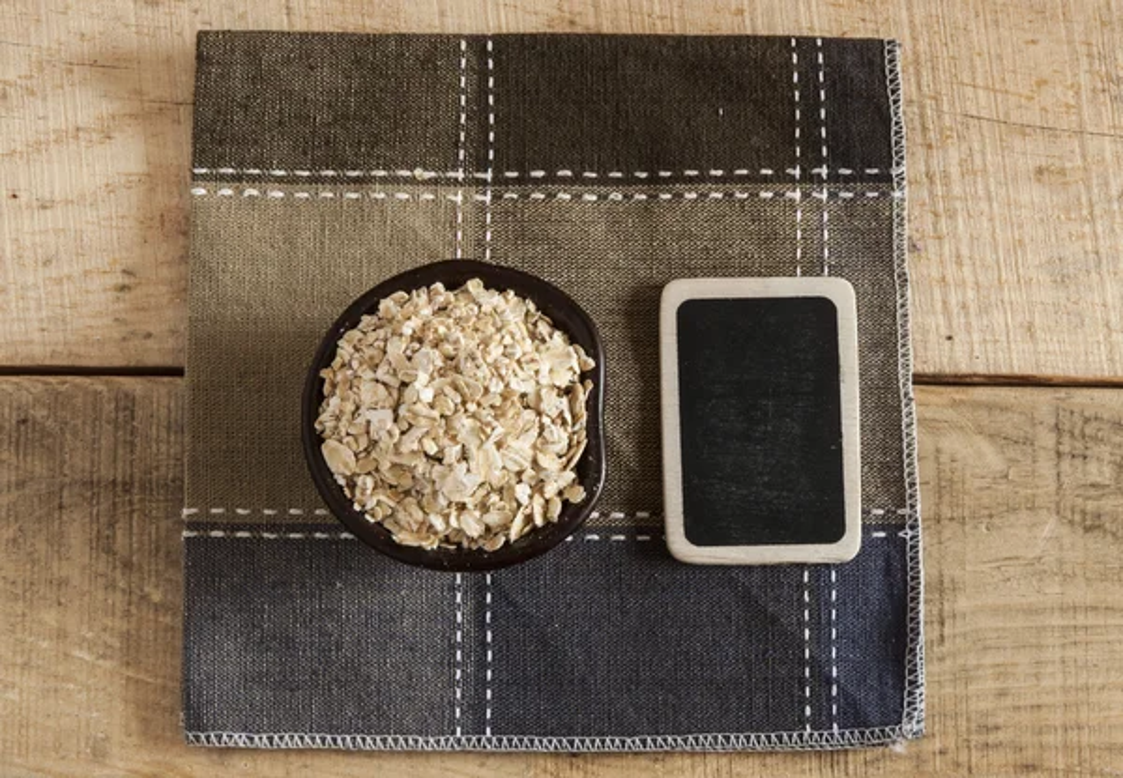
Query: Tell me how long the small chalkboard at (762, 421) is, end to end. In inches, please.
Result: 3.3
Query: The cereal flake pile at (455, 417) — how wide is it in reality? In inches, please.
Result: 2.9
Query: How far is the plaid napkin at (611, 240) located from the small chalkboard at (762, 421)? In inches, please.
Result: 2.8
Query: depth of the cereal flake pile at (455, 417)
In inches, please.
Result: 18.4
